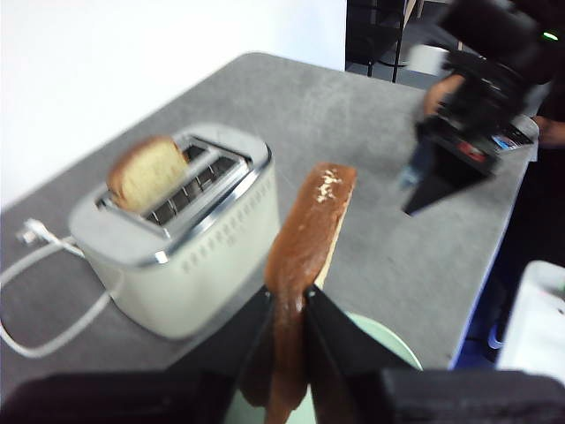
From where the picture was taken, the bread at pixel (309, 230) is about 0.13m away.
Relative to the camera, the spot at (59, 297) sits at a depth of 0.61m.
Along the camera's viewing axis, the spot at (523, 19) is 0.34m out.
